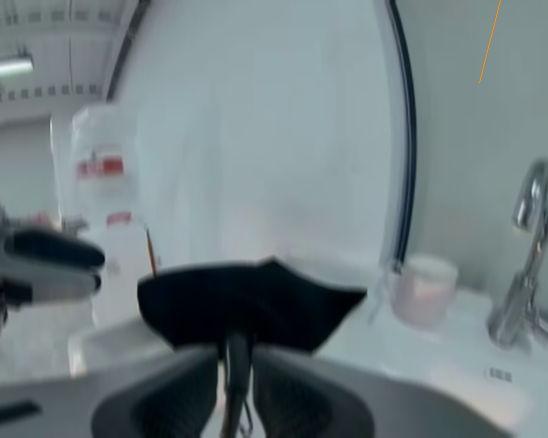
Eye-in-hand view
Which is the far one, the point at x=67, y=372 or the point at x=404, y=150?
The point at x=67, y=372
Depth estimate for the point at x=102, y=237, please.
Roughly 58.5 cm
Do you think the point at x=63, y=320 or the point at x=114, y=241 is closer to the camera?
The point at x=114, y=241
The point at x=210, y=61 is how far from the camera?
Roughly 70.4 cm
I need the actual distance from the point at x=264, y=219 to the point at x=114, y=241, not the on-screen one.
Roughly 56.5 cm
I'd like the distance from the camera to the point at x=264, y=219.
Roughly 60.4 cm
